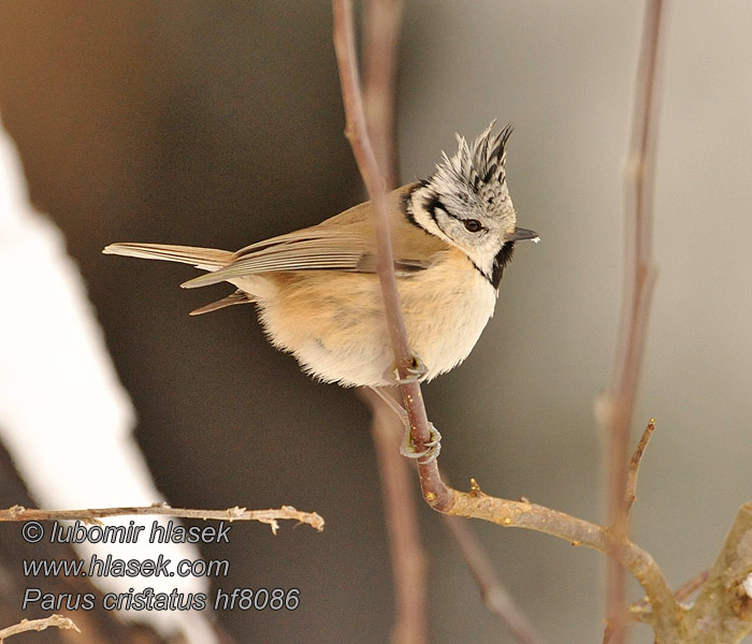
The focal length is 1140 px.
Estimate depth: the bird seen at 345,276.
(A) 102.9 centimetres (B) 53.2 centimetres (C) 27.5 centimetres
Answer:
C
